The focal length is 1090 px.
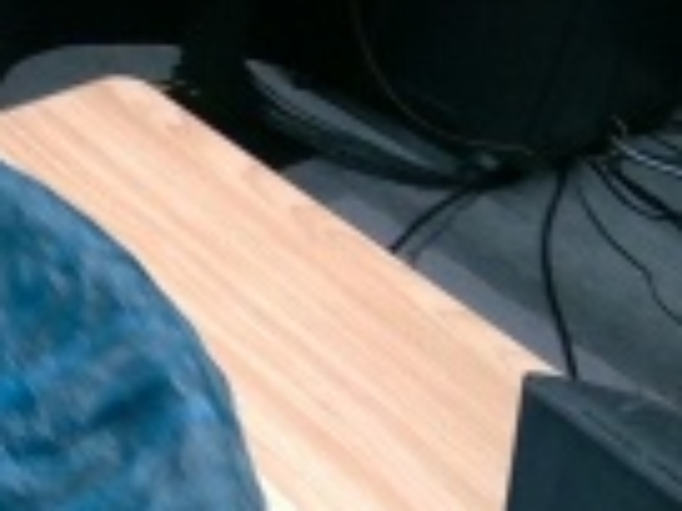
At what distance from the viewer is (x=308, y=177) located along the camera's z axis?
77.55 inches

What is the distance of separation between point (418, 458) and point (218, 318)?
0.452ft

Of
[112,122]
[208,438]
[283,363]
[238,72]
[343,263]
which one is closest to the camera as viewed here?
[208,438]

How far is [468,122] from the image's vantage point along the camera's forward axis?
1.97m

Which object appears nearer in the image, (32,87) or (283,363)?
(283,363)

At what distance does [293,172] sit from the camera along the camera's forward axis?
1.97 metres

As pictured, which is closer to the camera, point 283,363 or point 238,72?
point 283,363

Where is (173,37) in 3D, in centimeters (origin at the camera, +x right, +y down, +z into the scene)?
(-29.7, -38.6, 196.5)

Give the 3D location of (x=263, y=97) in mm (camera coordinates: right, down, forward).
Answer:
(-142, -279, 2002)

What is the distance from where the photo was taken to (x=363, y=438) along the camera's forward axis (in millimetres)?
573

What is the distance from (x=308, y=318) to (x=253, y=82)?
1.42m

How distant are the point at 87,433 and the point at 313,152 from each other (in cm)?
183.7

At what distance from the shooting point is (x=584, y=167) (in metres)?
2.15

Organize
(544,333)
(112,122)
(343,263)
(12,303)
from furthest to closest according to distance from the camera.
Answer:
(544,333) → (112,122) → (343,263) → (12,303)

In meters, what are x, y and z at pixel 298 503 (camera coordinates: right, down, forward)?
(-0.020, 0.119, 0.529)

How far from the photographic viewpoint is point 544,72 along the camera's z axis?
6.158ft

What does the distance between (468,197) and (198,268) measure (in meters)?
1.39

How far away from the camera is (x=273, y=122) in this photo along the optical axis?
2.00 m

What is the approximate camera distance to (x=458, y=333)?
658 millimetres

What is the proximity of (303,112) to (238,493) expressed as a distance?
6.066 feet

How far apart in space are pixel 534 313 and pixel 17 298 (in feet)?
5.30

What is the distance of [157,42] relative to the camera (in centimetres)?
196.5

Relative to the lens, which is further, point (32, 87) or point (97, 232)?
point (32, 87)
